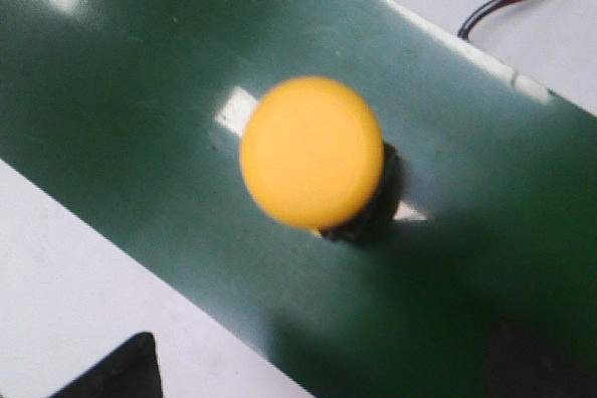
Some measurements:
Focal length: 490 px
Compared with the fingertips, the yellow button at column 312, row 143 sits off to the side by 0.4 centimetres left.
Only counting the approach direction, the yellow button at column 312, row 143 is forward of the fingertip plane by 1.8 centimetres.
Relative to where the jaws point in the wrist view, the yellow button at column 312, row 143 is 4.9 centimetres up.
